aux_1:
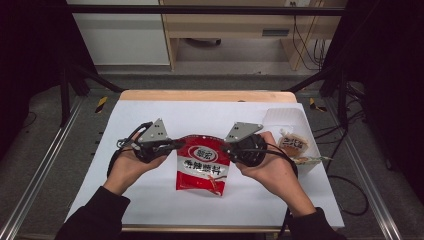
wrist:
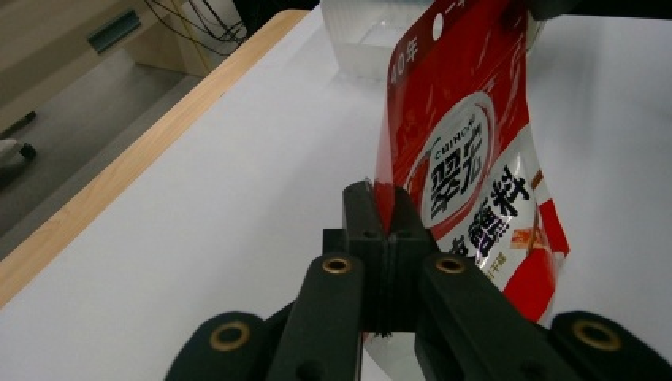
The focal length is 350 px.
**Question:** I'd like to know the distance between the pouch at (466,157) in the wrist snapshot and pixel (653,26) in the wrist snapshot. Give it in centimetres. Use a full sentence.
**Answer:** distance from the pouch at (466,157) in the wrist snapshot to pixel (653,26) in the wrist snapshot is roughly 41.6 cm

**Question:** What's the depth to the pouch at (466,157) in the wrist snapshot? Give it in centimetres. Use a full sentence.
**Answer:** The pouch at (466,157) in the wrist snapshot has a depth from the camera of 15.9 cm.

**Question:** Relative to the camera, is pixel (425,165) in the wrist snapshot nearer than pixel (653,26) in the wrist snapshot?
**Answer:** yep

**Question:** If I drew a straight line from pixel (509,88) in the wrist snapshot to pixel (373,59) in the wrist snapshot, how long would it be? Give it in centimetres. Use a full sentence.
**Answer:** The straight-line distance between pixel (509,88) in the wrist snapshot and pixel (373,59) in the wrist snapshot is 26.2 cm.

